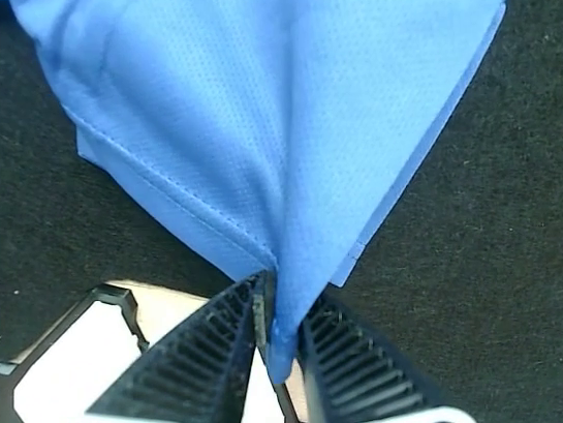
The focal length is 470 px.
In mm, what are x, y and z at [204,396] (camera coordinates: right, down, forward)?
(-14, 34, 88)

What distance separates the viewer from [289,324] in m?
0.119

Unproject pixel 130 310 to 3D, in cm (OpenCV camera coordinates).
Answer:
(-6.2, 4.1, 19.4)

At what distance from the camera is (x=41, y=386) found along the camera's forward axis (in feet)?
0.671

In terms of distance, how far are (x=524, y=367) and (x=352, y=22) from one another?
161 mm

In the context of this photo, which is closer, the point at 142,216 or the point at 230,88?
the point at 230,88

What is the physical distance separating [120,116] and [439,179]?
10.9 centimetres

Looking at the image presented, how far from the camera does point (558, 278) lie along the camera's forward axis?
0.586 feet

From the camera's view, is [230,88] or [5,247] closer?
[230,88]

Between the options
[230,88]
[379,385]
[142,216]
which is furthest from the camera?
[142,216]

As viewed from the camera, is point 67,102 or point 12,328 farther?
point 12,328

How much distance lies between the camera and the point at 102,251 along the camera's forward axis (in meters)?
0.183

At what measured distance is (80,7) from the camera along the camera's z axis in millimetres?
137

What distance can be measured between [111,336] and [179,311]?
3.0 centimetres

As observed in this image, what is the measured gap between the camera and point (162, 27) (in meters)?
0.132

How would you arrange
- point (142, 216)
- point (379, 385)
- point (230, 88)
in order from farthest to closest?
1. point (142, 216)
2. point (230, 88)
3. point (379, 385)

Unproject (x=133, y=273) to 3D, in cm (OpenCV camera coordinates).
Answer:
(-5.9, 2.5, 18.9)

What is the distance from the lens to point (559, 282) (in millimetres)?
179

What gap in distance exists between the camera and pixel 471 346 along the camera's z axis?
0.627 ft

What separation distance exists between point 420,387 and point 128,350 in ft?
0.474

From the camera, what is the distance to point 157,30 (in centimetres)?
13.2

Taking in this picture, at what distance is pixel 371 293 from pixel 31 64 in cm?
14.5

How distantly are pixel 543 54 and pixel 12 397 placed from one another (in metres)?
0.250
